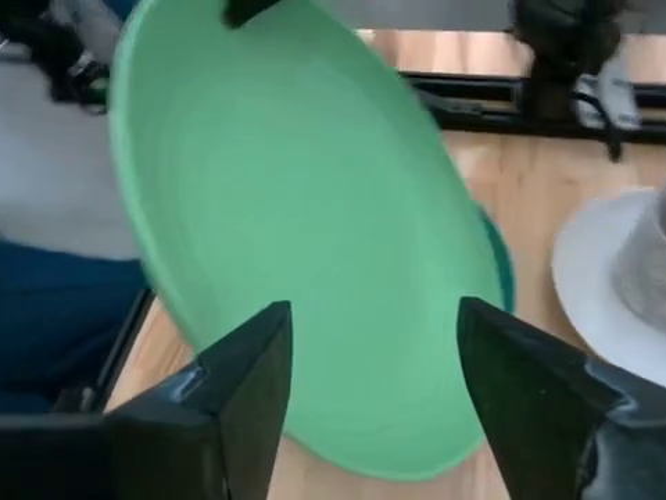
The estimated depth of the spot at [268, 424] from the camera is 0.082 m.
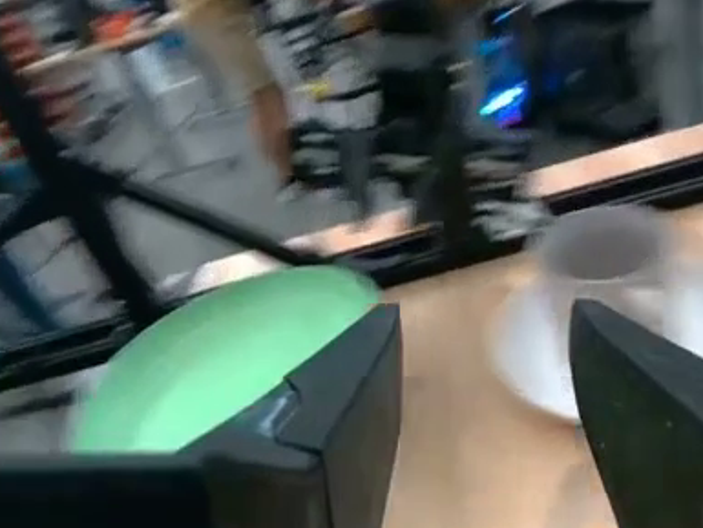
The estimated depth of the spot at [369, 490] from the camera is 0.079 m.
